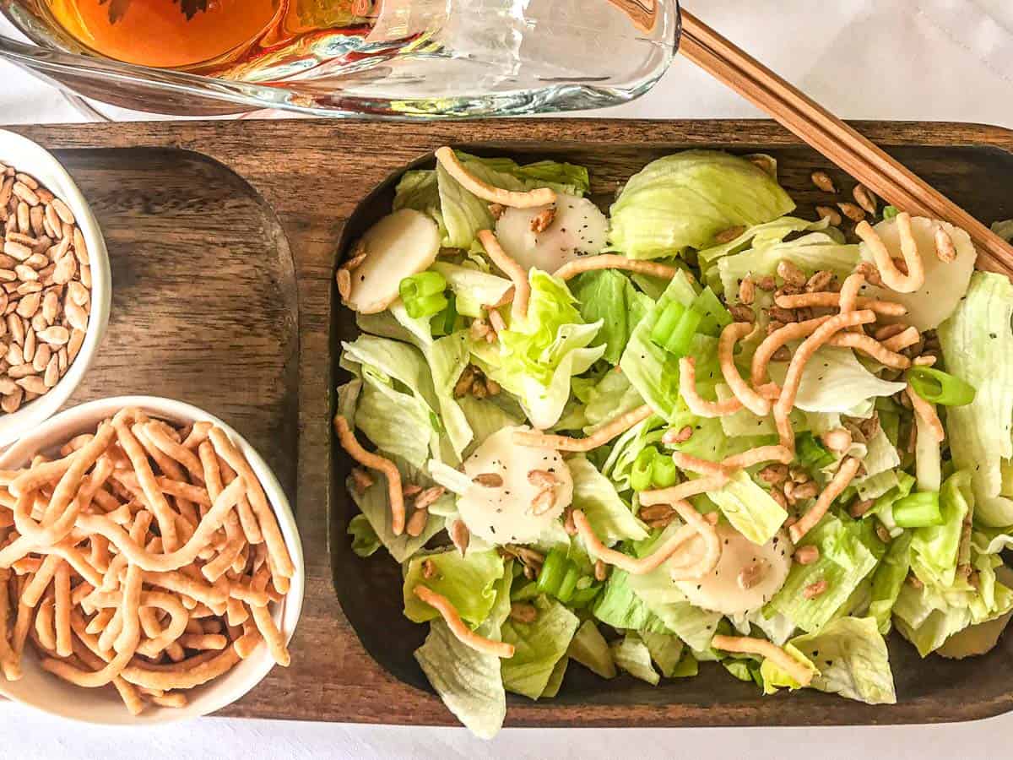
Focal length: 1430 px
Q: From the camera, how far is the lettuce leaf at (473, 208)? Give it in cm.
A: 42.7 cm.
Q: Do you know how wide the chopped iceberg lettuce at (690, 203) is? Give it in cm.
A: 2.8 cm.
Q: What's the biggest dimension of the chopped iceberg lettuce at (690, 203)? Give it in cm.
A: 5.0 cm.
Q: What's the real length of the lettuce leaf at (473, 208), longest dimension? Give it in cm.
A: 5.9 cm.
